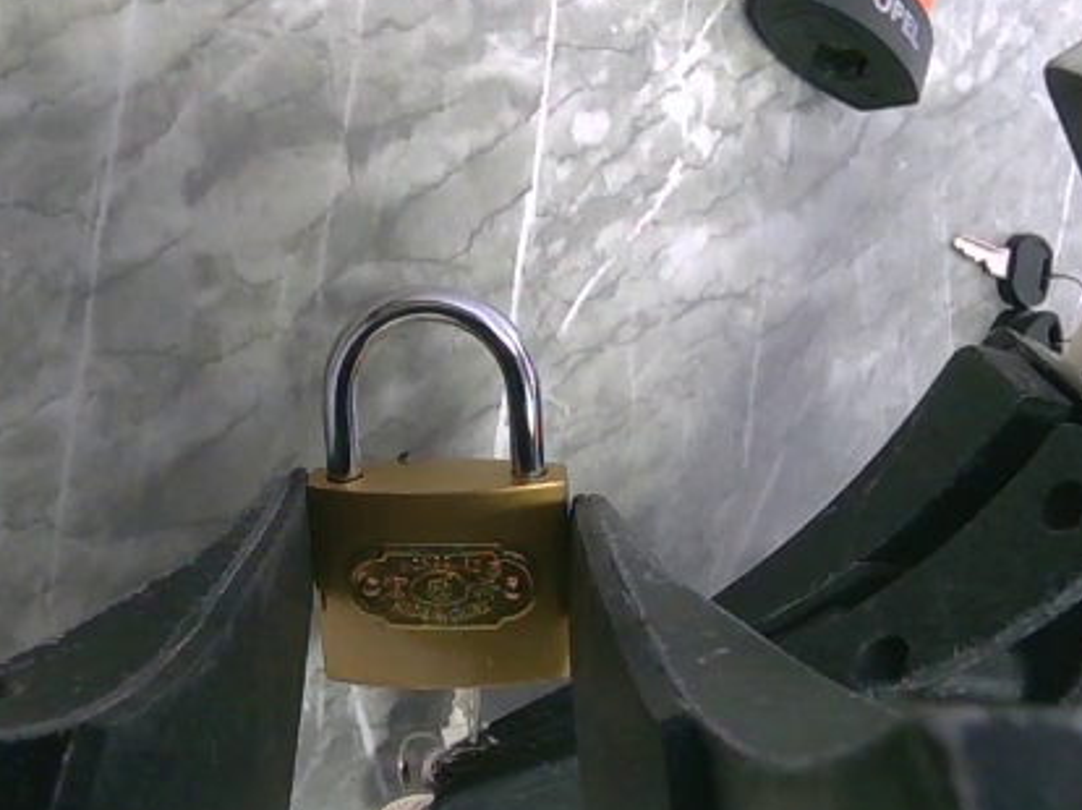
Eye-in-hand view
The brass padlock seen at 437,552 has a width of 35 mm.
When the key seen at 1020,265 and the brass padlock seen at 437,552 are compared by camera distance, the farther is the key.
